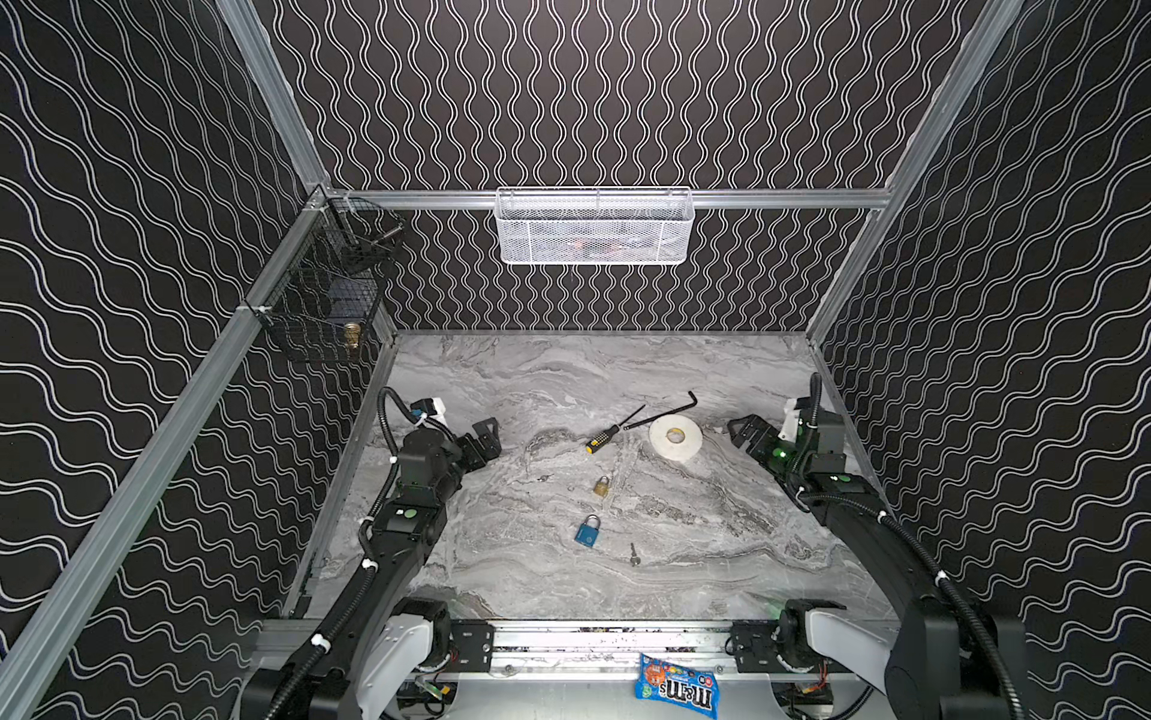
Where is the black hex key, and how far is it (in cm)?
(690, 394), 109.6 cm
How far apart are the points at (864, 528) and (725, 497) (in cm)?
39.8
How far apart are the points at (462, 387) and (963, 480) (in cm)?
101.7
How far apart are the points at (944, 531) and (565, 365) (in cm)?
84.0
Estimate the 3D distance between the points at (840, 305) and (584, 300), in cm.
65.7
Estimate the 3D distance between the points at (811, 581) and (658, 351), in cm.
61.5
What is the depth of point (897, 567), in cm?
48.2
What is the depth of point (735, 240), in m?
1.05
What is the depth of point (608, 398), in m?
1.09
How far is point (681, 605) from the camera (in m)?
0.80
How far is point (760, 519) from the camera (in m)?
0.90
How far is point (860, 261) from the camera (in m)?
1.05
